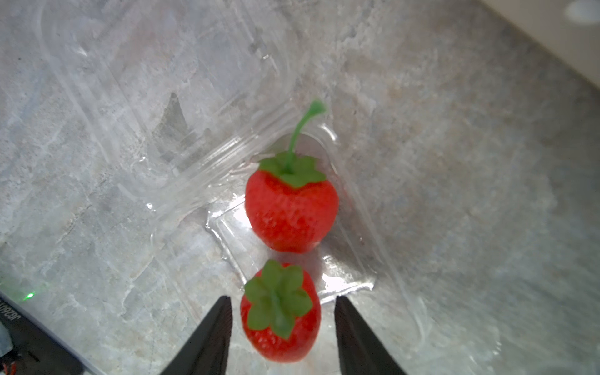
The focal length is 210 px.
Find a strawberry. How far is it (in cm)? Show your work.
Position in the image: (280, 307)
Edges: (241, 303), (320, 321)
Size in pixels = √((320 − 241)² + (321 − 303)²) = 81 px
True size ≈ 3.7 cm
Depth = focal length × true size ÷ size in pixels = 210 × 3.7 ÷ 81 = 9.6 cm
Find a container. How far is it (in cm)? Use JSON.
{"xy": [176, 76], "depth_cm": 11.7}
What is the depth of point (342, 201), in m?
0.11
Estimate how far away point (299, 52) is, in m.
0.10
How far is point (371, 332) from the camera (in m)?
0.07
